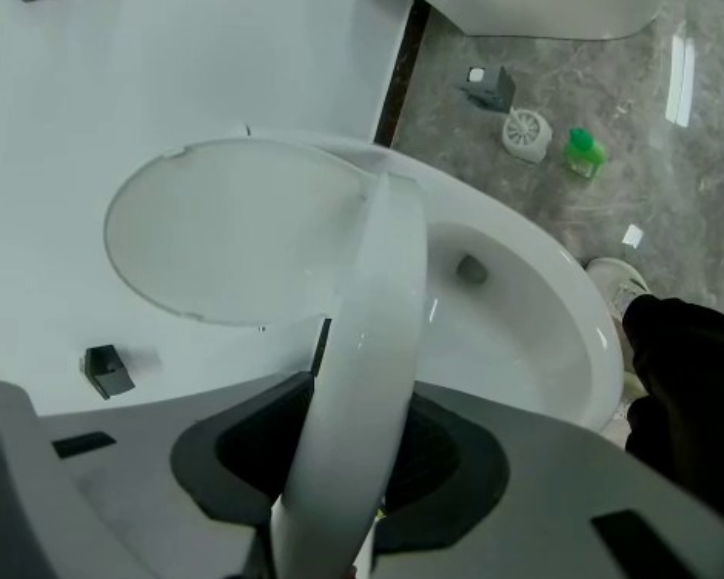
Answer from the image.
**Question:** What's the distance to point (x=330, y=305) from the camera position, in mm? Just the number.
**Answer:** 490

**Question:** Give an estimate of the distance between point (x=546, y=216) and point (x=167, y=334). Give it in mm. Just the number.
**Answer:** 1201

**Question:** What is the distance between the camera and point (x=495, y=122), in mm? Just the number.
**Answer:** 503

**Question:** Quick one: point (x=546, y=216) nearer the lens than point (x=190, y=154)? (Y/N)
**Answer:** N

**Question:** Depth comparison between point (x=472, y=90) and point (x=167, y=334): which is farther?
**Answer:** point (x=167, y=334)

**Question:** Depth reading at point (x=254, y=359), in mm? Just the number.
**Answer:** 1039

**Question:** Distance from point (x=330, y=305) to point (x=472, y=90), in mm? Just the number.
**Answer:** 458

